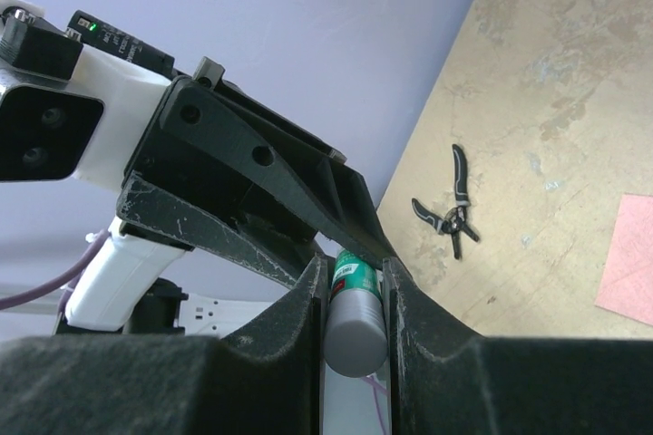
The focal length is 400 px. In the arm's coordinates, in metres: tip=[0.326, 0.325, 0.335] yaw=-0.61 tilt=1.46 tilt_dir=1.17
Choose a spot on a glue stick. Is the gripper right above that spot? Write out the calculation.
Glue stick: at (355, 331)
Going straight down, the gripper lands at: (355, 292)
Offset right in the image ≈ 0.019 m
Offset up in the image ≈ -0.020 m
Image right, in the arm's axes = (cos(yaw), sin(yaw)) = (cos(-0.61), sin(-0.61)) = (0.820, -0.573)
Image up, in the arm's axes = (-sin(yaw), cos(yaw)) = (0.573, 0.820)
Move = offset right × image right + offset up × image up = 0.019 × (0.820, -0.573) + (-0.020) × (0.573, 0.820) = (0.004, -0.027) m
Target = tip + move = (0.326, 0.325) + (0.004, -0.027) = (0.330, 0.298) m
Length of the move = √(0.004² + (-0.027)²) = 0.027 m
Lined up (within 0.02 m)? 0.027 ≥ 0.02, so no
